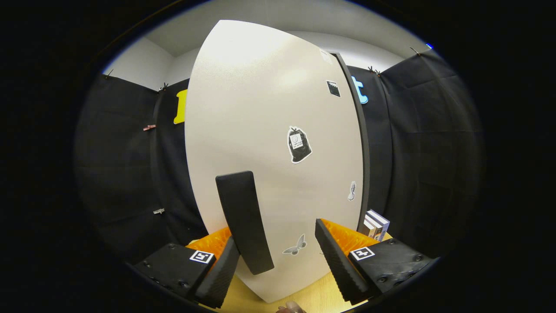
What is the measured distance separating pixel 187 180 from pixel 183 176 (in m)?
0.040

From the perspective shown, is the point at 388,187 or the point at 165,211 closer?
the point at 165,211

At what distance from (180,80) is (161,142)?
0.623 meters

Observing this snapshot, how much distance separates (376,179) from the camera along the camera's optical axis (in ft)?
2.805

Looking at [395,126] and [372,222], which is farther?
[395,126]

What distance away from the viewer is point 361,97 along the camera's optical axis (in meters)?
0.793

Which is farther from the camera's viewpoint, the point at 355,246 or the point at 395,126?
the point at 395,126

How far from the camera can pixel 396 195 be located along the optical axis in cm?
78.3

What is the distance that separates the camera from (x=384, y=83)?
2.383ft

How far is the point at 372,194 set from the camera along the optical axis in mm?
869

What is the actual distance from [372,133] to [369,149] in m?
0.132

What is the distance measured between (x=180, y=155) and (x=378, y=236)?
3.839ft

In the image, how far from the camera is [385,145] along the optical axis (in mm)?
818

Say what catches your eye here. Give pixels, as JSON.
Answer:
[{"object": "dark strip", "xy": [365, 152]}, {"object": "dark bag-shaped sticker", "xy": [299, 144]}, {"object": "pale butterfly sticker", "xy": [296, 248]}]

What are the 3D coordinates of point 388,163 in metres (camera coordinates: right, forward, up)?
(0.782, 0.831, -0.009)

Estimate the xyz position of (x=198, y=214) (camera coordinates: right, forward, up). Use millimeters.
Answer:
(-552, 776, -404)

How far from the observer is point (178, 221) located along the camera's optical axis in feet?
2.476

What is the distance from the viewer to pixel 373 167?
846mm
